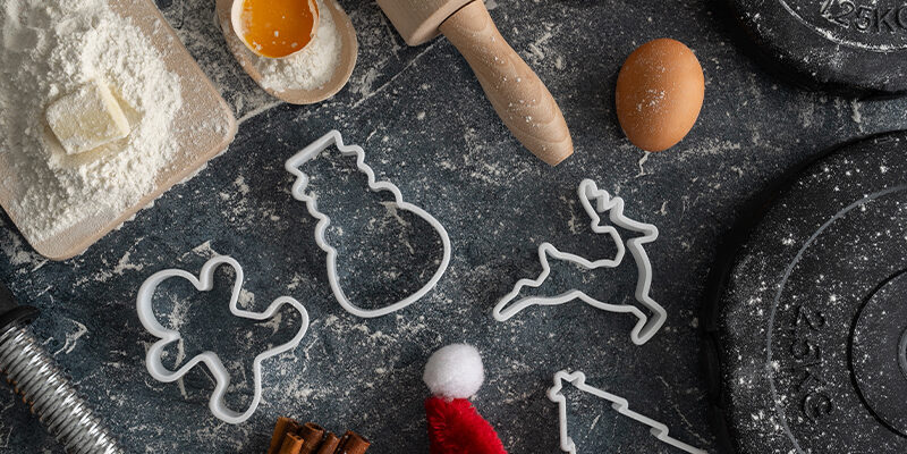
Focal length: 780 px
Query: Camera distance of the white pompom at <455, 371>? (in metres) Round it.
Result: 0.40 m
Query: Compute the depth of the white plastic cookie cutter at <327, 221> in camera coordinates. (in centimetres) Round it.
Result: 40 cm
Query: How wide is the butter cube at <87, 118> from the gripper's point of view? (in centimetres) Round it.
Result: 4 cm
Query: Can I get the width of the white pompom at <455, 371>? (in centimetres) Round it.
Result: 3 cm
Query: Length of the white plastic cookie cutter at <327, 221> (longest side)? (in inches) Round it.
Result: 4 in
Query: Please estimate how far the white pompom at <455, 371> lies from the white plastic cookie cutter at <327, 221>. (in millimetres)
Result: 100 mm
